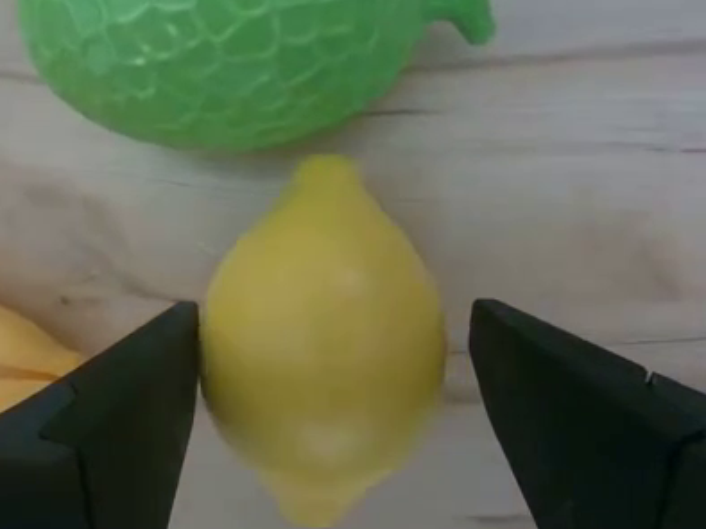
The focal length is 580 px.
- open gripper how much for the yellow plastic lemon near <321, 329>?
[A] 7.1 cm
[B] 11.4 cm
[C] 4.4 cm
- C
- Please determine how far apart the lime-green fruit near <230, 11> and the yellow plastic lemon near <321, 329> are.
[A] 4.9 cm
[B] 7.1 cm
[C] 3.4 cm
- A
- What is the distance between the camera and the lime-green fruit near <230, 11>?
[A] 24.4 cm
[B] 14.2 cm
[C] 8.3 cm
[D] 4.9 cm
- C
